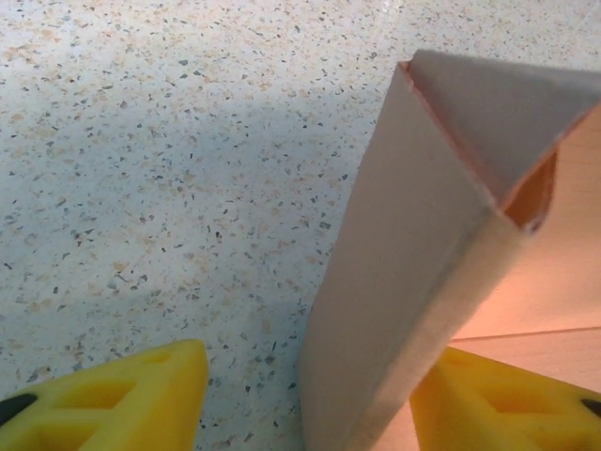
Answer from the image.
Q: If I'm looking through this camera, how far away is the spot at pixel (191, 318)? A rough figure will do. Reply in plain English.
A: I'd say 127 millimeters.
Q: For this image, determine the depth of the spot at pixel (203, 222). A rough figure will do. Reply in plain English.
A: It's 143 millimeters away.
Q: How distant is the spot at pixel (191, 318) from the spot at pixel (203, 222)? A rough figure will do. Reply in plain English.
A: 38 millimeters or so.
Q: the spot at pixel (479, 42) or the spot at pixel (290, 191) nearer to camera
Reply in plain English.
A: The spot at pixel (290, 191) is nearer.
